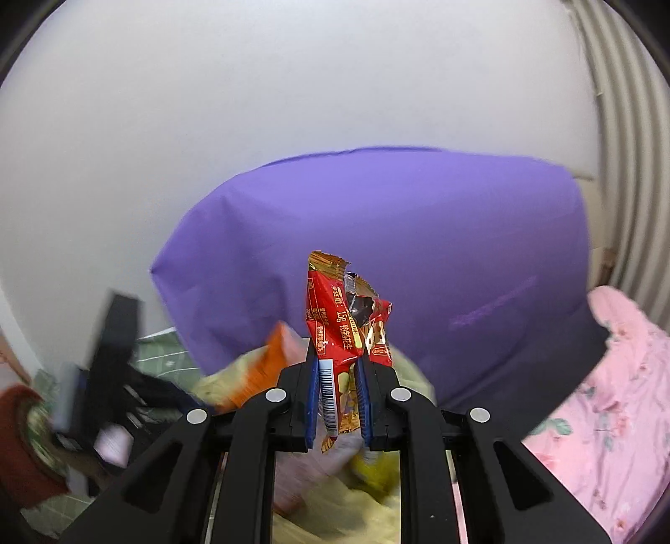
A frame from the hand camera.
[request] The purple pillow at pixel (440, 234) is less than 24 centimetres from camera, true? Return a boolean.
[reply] false
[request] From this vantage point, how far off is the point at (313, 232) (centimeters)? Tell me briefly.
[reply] Close to 30.3 centimetres.
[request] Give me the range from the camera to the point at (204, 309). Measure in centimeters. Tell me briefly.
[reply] Close to 33.5 centimetres.
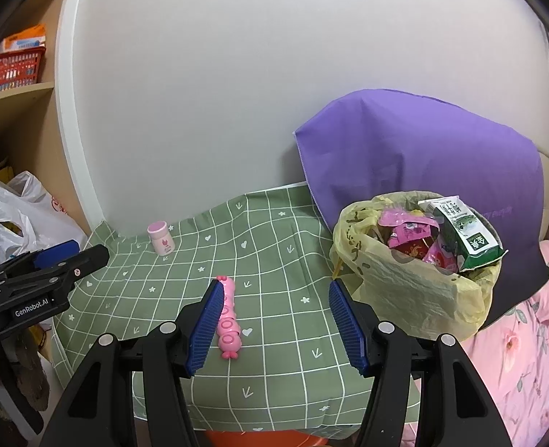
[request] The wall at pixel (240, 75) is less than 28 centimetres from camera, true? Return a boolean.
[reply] false
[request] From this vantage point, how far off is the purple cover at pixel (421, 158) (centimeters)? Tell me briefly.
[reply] Close to 33.8 centimetres.
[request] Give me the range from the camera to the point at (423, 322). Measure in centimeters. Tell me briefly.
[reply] Close to 19.0 centimetres.
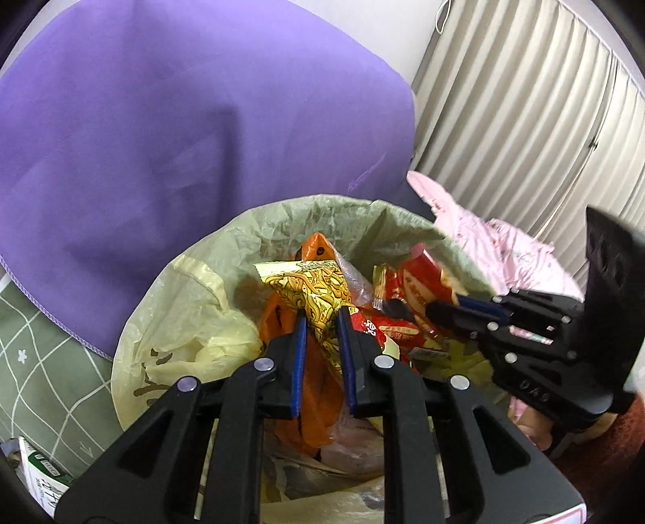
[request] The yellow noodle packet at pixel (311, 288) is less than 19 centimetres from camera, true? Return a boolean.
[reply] true
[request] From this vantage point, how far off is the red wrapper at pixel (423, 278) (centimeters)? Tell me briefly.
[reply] Close to 15.3 centimetres.
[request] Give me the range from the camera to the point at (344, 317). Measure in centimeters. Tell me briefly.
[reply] Close to 10.5 centimetres.
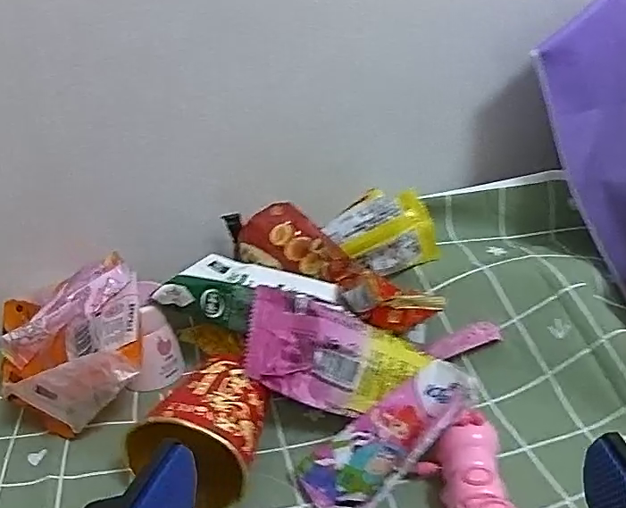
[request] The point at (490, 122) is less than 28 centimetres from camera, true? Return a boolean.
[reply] false
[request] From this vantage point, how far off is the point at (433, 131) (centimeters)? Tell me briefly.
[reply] Close to 43.3 centimetres.
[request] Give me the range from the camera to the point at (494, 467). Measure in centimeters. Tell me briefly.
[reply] Close to 25.5 centimetres.
